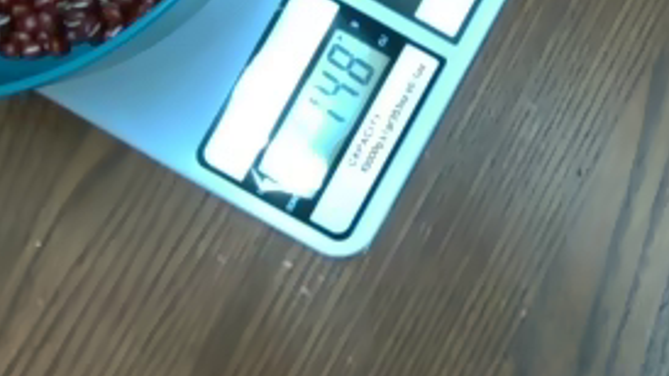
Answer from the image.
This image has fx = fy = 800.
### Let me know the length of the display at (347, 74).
Roughly 5.4 cm.

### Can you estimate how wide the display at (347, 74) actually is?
Roughly 1.9 cm.

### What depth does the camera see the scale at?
Roughly 25.4 cm.

